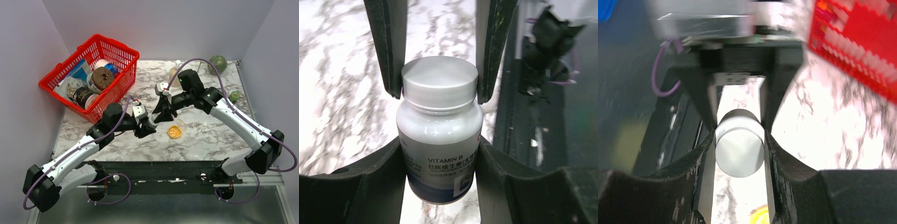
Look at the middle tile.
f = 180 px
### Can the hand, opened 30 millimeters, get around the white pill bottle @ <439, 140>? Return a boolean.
false

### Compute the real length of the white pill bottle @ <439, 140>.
around 9.4 centimeters

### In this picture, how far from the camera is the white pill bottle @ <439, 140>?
around 8.5 centimeters

